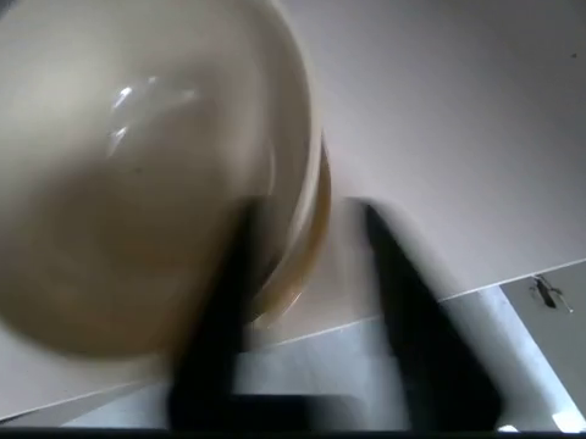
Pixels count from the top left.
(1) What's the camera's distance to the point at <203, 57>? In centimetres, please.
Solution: 14.9 cm
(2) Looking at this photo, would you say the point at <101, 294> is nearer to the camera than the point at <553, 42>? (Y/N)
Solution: Y
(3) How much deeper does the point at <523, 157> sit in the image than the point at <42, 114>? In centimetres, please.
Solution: 3.5 cm
